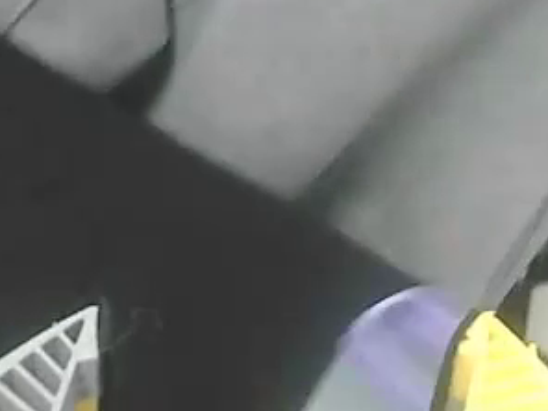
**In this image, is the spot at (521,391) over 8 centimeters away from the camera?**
yep

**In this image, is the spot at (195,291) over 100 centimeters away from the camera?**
nope

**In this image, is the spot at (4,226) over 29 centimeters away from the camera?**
yep

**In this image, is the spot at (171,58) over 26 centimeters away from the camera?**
yep

